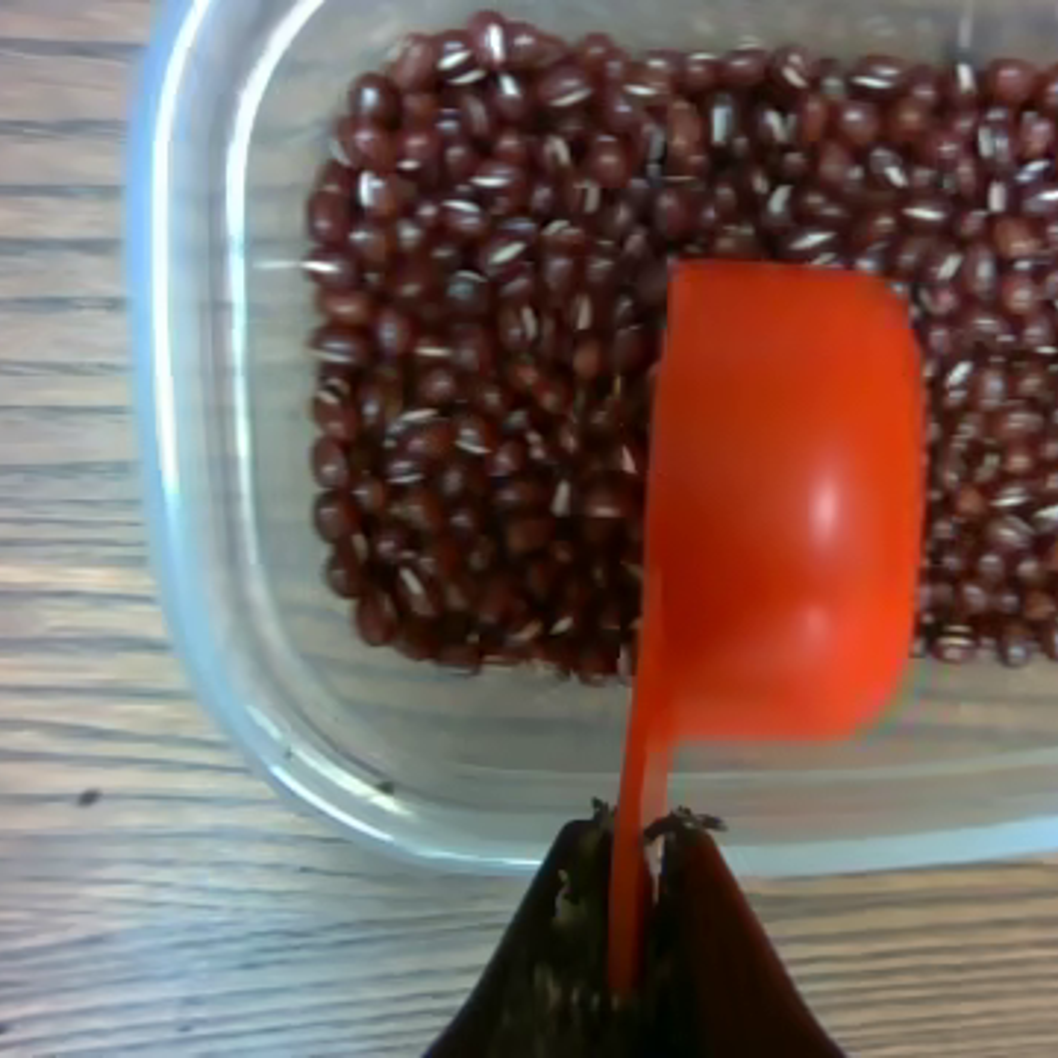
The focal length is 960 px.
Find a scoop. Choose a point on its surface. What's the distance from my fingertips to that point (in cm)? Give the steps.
Where the fingertips would meet: at (657, 875), depth ≈ 9.5 cm
Scoop: at (780, 559), depth ≈ 9.9 cm
Ahead = object depth - fingertip depth = 9.9 - 9.5 = 0.4 cm
Right of the fingertips ≈ 1.3 cm
Down from the fingertips ≈ -3.1 cm
Straight-line distance = √(ahead² + right² + down²) = √(0.4² + 1.3² + (-3.1)²) = 3.4 cm
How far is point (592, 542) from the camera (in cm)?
14.0
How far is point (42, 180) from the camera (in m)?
0.153
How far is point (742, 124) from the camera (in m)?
0.134
